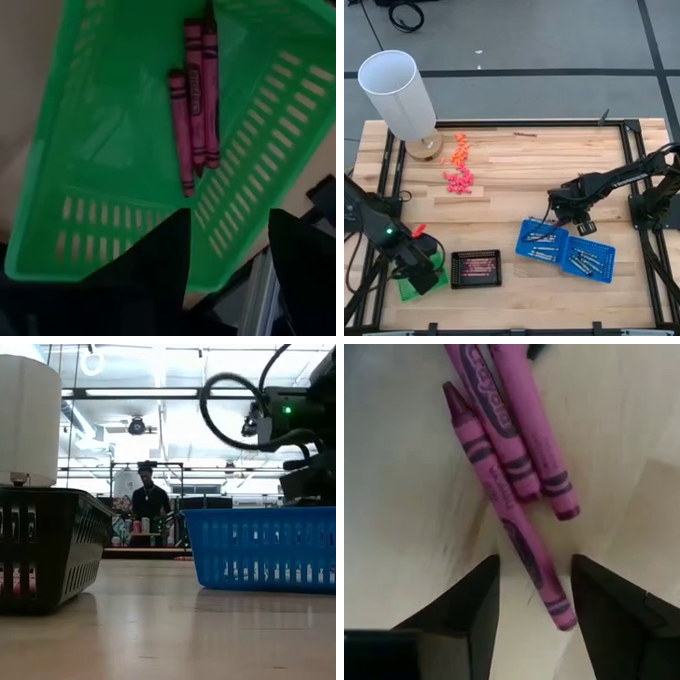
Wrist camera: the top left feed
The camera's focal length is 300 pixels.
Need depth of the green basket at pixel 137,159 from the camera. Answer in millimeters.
about 185 millimeters
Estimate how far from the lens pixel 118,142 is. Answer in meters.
about 0.177 meters
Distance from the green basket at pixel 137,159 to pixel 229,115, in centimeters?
about 6.2 centimeters
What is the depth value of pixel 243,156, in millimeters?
about 171 millimeters
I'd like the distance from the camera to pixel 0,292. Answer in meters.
about 0.036 meters
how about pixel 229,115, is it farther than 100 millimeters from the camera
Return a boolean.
true
